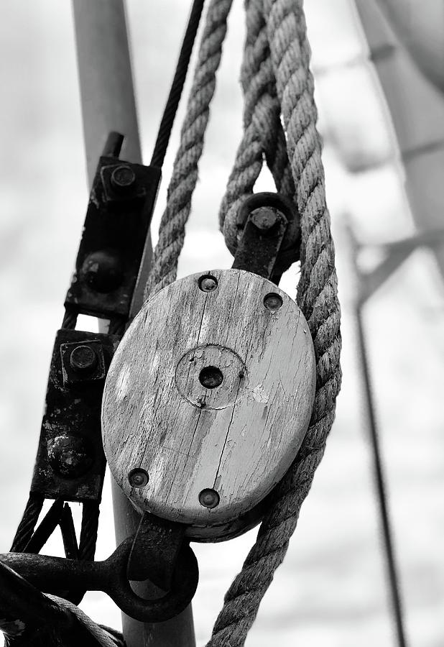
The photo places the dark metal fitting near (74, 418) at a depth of 905 mm.
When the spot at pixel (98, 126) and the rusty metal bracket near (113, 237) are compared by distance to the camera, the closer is the rusty metal bracket near (113, 237).
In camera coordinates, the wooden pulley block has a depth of 825 mm.
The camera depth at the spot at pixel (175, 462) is 810 mm.
